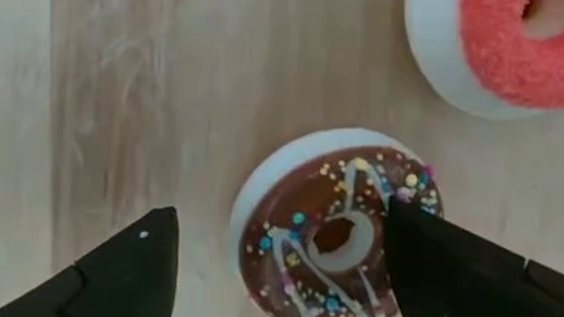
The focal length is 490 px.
How much distance separates the camera from the surface at 513,26?
Answer:
~105 millimetres
From where this photo was taken, how far away is the small brown sprinkled donut @ 326,250?
Answer:
~117 millimetres
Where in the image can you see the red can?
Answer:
red can not found
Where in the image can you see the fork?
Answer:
no fork in view
Camera-to-surface at 33,33 range?
Answer:
~101 millimetres
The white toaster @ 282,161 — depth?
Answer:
not found
